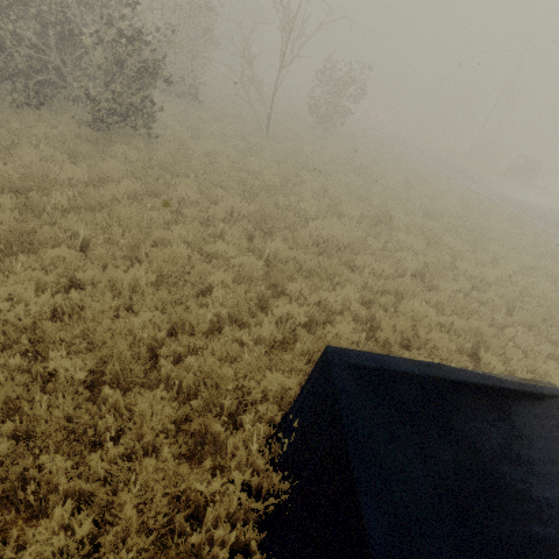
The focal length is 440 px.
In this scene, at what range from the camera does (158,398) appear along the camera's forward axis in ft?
15.5

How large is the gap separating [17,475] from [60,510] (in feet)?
2.33

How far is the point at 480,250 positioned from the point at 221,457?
1170cm

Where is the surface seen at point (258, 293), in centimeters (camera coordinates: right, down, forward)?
(-32, 27, 771)

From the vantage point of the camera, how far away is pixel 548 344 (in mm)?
8595

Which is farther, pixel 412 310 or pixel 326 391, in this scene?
pixel 412 310

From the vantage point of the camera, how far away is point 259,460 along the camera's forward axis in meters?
4.40

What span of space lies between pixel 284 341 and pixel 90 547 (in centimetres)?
407

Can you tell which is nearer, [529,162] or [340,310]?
[340,310]

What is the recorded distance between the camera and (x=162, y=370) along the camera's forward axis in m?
5.47

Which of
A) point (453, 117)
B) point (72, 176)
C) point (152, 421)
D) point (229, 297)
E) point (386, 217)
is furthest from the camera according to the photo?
point (453, 117)

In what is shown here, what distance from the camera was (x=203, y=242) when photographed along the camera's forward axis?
8.67m

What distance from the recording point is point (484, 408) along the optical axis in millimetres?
4273

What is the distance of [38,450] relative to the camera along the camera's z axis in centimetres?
398

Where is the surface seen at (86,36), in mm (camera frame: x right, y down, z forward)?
(-4595, -5901, 12069)

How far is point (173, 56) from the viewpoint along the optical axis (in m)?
23.0

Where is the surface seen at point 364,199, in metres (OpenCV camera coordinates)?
(3.23, -2.91, 16.15)

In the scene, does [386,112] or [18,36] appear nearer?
[18,36]

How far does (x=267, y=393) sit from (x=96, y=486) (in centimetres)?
198

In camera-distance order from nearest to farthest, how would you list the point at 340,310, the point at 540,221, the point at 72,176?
the point at 340,310 → the point at 72,176 → the point at 540,221

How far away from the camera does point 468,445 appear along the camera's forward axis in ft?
12.9
